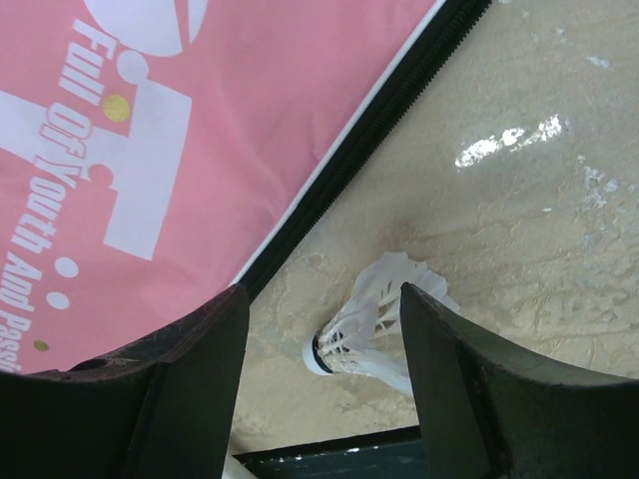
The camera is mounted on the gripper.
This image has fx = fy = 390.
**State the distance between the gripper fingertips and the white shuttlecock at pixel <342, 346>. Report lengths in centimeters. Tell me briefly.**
4.3 centimetres away.

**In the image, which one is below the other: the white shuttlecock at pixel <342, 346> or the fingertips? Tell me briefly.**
The white shuttlecock at pixel <342, 346> appears below the fingertips in the image.

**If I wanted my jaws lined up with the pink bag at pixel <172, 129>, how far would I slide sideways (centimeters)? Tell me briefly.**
Roughly 6.7 centimetres to the left for the pink bag at pixel <172, 129>.

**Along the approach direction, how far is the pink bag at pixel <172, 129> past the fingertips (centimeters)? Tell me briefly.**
About 6.8 centimetres.

